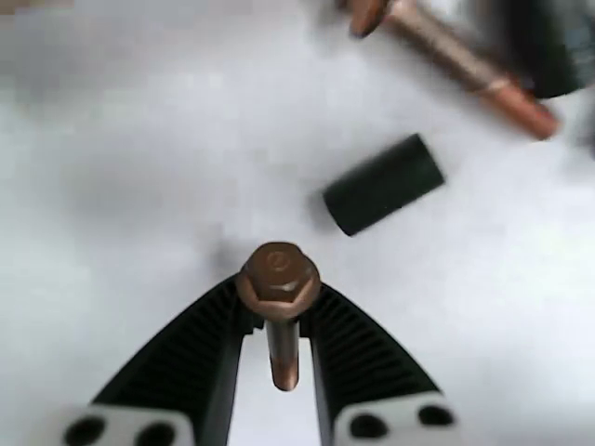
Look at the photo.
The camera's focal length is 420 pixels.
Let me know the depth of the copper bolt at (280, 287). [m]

The copper bolt at (280, 287) has a depth from the camera of 0.100 meters.

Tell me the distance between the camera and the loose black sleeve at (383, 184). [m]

In camera coordinates, the loose black sleeve at (383, 184) has a depth of 0.126 meters.

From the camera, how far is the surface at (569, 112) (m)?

The range from the camera to the surface at (569, 112) is 0.117 meters.

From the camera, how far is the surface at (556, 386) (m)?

From where the picture was taken, the surface at (556, 386) is about 0.189 meters away.

